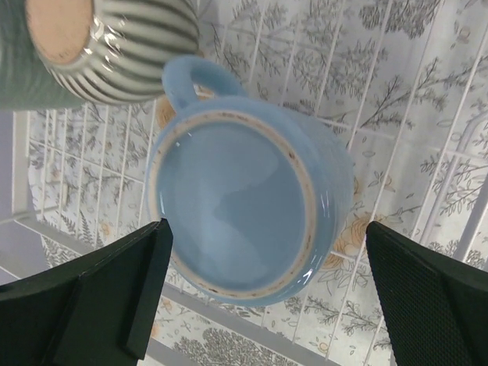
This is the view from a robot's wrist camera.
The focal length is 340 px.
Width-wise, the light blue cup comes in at nine centimetres.
